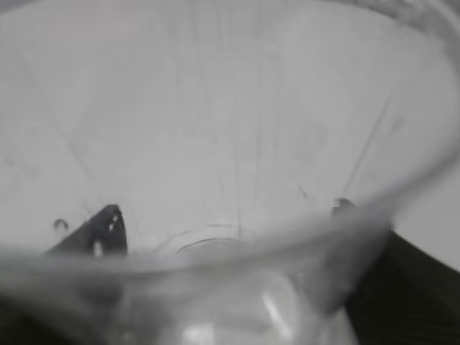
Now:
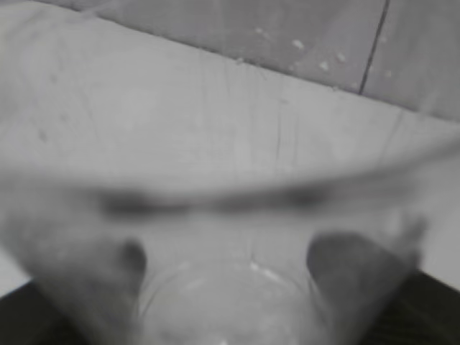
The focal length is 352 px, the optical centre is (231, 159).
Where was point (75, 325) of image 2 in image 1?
on the gripper
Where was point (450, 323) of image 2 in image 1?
on the gripper
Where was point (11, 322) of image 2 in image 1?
on the gripper
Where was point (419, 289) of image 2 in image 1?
on the gripper
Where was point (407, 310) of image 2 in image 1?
on the gripper
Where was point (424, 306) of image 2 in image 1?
on the gripper
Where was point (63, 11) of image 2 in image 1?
out of view
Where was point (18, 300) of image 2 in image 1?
on the gripper
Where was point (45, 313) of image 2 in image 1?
on the gripper
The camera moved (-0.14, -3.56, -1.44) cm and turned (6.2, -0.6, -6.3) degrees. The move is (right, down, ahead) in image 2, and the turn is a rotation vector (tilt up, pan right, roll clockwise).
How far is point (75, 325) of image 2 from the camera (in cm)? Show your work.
Same point in image 1: it moves with the camera, so can't triangulate
Depth ≈ 6.4 cm
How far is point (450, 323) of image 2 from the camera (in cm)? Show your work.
Same point in image 1: it moves with the camera, so can't triangulate
Depth ≈ 5.8 cm
